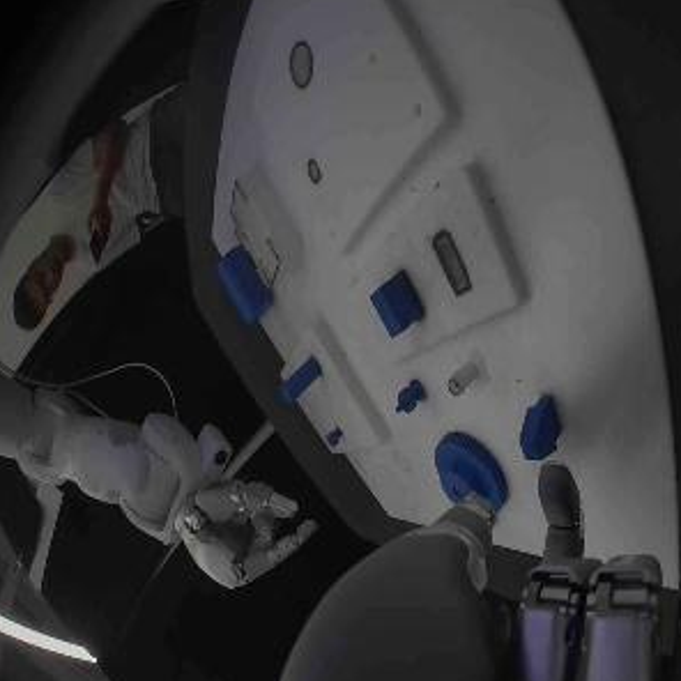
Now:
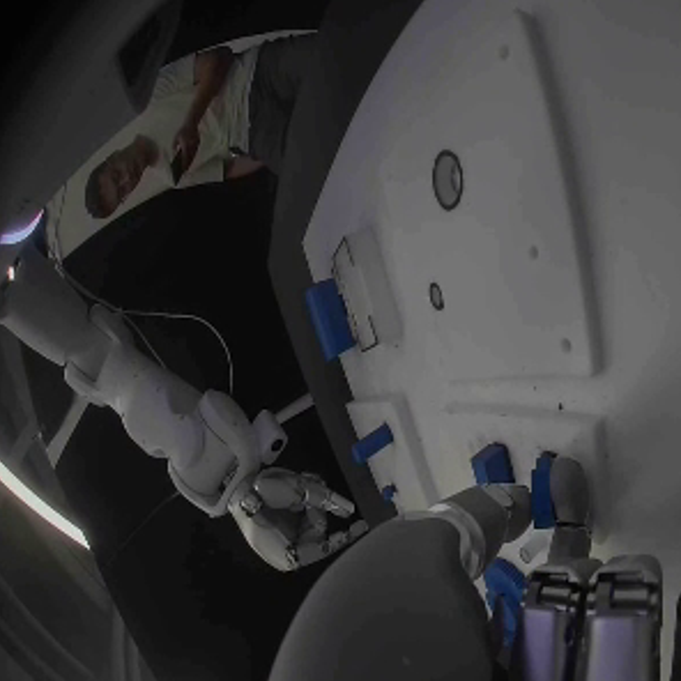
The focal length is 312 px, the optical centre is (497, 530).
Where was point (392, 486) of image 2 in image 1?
[336, 431]
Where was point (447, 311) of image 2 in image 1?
[326, 181]
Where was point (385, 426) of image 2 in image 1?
[311, 360]
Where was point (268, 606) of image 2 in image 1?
[269, 641]
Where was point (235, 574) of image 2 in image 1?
[230, 620]
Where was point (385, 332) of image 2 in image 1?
[285, 249]
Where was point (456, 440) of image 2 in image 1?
[364, 309]
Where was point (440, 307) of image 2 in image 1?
[319, 178]
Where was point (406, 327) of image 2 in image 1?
[303, 237]
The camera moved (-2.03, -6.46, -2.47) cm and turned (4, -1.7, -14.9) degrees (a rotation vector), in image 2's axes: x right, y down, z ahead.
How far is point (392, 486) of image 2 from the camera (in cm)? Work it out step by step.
Match in image 1: (336, 431)
Lens distortion: too large to triangulate
Depth by eye ≈ 32.0 cm
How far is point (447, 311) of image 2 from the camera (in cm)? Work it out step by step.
Match in image 1: (326, 181)
Lens distortion: too large to triangulate
Depth by eye ≈ 14.2 cm
